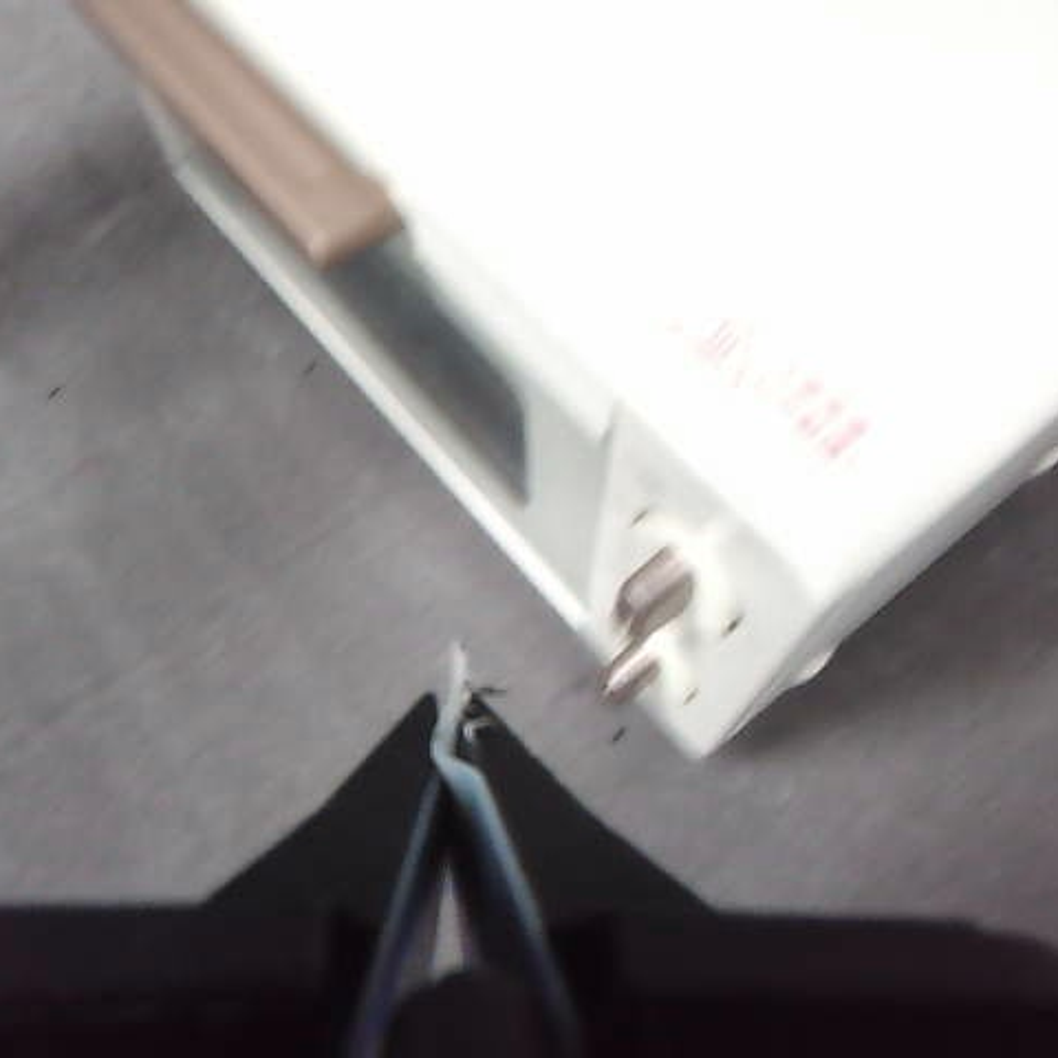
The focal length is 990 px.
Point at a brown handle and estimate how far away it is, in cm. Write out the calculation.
Position in the image: (336, 210)
Opposite edges: (207, 143), (270, 84)
Span in the image = √((270 − 207)² + (143 − 84)²) = 86 px
Real span ≈ 2.4 cm
Depth = focal length × real span / span in the image = 990 × 2.4 / 86 = 27.6 cm
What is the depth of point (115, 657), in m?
0.411
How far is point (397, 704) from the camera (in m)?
0.395
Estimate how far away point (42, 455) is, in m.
0.451
